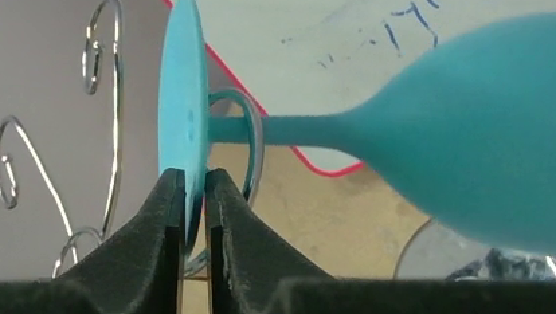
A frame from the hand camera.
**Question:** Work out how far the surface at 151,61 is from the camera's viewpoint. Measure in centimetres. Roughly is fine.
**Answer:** 68cm

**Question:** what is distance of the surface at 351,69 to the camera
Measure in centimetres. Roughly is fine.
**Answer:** 46cm

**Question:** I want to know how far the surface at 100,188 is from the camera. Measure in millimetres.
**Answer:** 727mm

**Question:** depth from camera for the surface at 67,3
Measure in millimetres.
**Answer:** 598mm

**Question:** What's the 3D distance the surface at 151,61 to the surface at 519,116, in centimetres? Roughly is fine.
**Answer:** 58cm

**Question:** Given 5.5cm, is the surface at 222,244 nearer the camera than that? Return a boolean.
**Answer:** false

